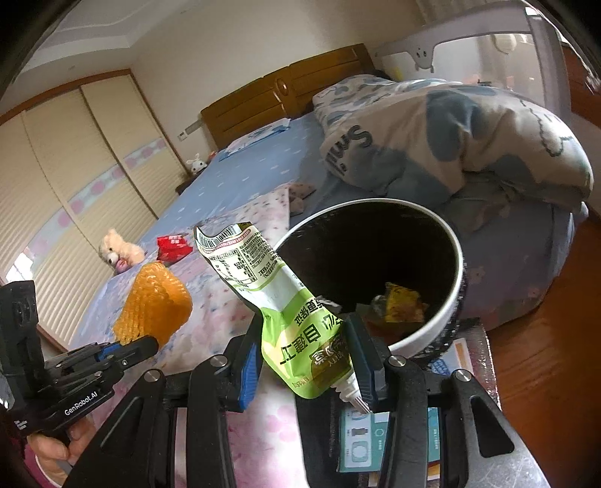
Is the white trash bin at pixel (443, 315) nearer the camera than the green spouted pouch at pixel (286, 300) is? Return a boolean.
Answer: False
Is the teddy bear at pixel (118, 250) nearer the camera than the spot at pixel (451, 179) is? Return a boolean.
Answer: False
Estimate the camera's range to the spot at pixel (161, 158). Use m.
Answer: About 2.036 meters.
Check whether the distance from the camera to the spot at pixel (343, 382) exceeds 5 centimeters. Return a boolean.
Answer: True
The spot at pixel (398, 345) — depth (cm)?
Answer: About 13.3 centimeters.
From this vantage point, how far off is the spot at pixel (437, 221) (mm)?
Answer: About 203 millimeters.
